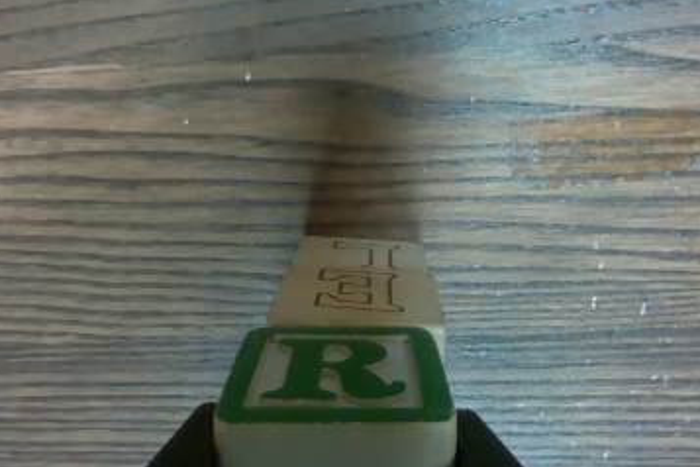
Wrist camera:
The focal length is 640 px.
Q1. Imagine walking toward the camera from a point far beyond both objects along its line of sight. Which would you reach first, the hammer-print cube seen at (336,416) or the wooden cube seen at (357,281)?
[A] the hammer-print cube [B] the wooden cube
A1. B

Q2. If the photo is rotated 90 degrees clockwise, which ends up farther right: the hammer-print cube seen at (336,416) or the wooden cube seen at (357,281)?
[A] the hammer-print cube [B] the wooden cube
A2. B

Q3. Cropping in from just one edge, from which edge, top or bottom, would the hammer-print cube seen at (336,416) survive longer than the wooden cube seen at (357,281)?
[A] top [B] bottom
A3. A

